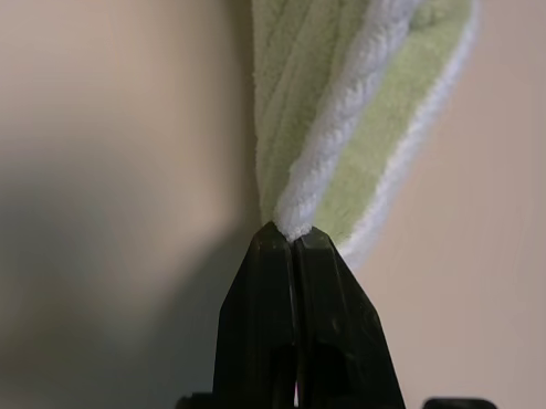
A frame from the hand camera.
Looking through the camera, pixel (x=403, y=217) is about 15 cm away.
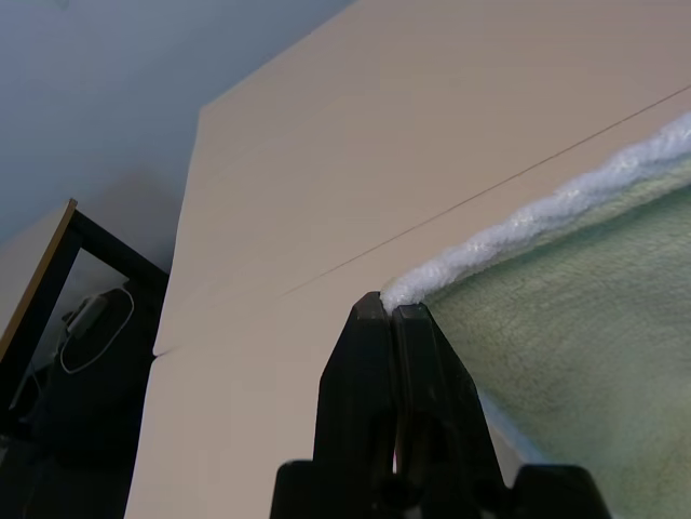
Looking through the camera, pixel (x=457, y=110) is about 40 cm away.
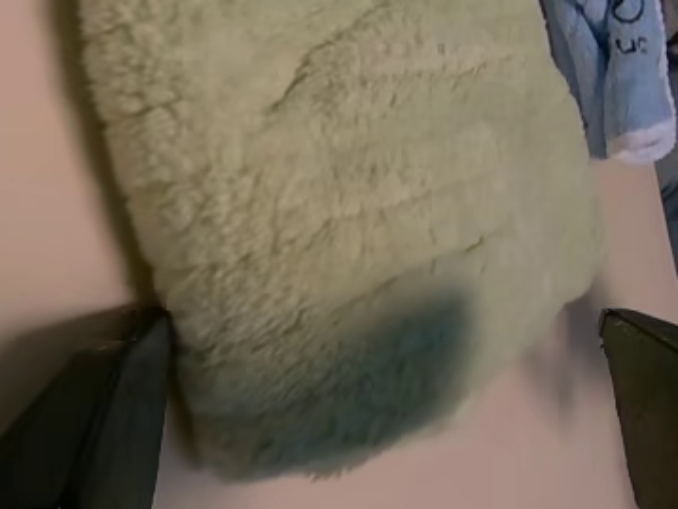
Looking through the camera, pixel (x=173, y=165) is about 12 cm away.
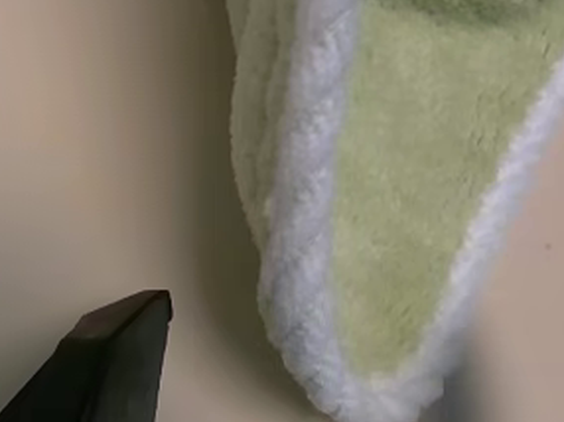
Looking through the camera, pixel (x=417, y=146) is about 17 cm away.
